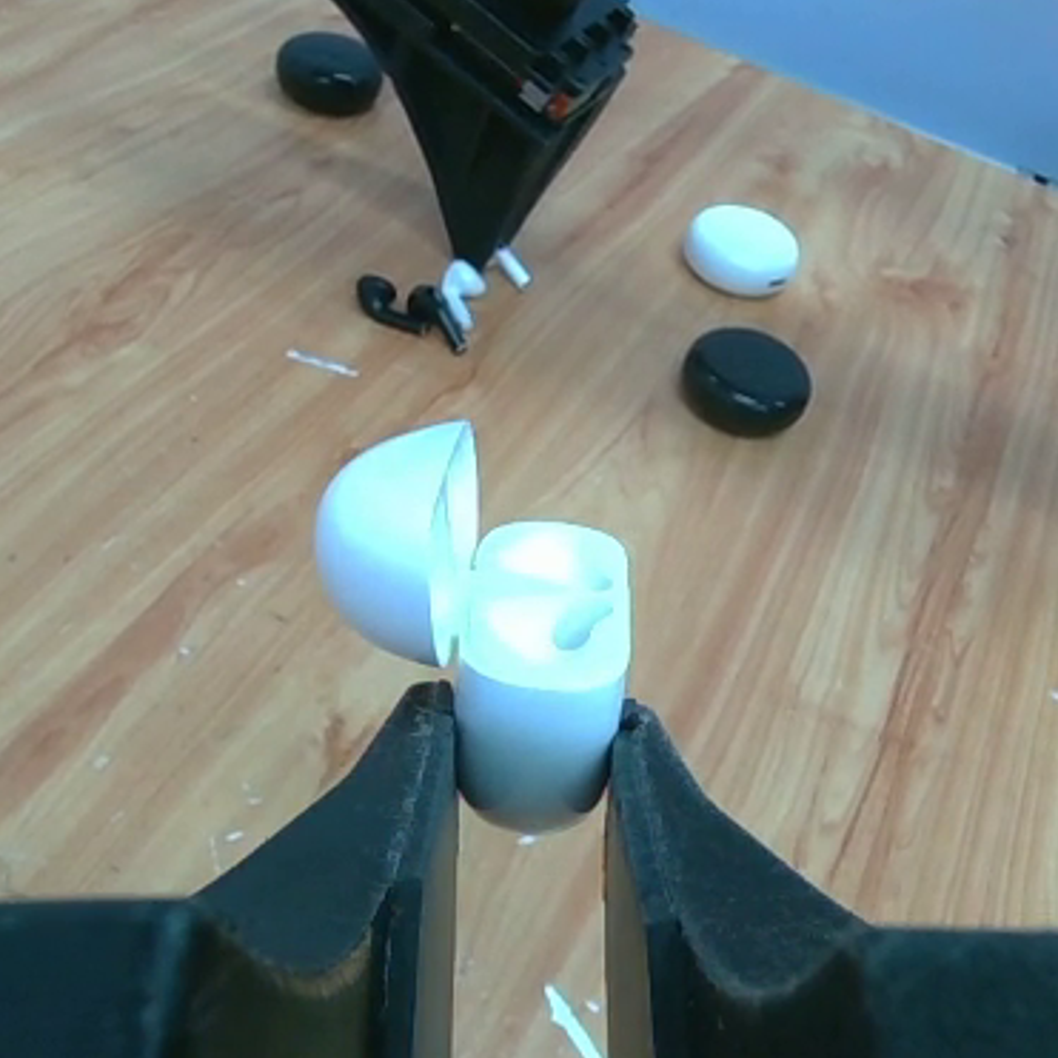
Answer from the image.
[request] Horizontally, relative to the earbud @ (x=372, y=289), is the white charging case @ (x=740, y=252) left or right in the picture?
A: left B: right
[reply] B
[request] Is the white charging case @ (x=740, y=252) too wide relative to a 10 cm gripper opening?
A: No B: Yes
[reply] A
